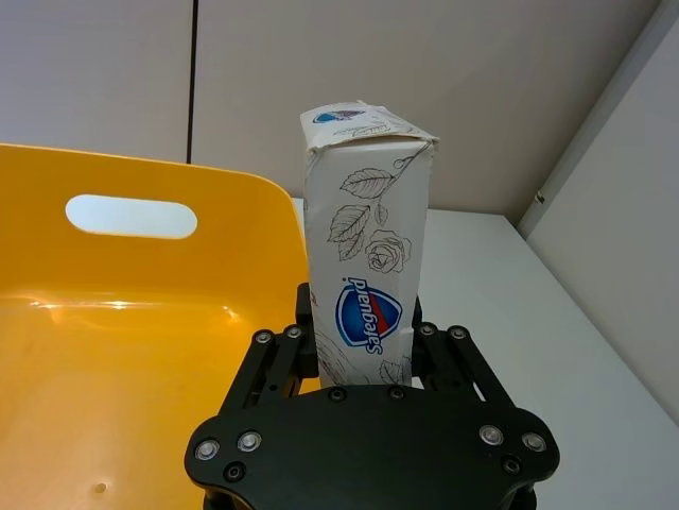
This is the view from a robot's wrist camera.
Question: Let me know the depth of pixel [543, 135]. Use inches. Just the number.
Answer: 20.3

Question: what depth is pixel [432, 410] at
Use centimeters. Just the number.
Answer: 11.2

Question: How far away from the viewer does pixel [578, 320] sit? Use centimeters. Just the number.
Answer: 45.0

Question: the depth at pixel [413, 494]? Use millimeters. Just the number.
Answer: 91

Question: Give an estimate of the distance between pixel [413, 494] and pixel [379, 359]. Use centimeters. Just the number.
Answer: 5.0

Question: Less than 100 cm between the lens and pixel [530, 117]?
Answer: yep

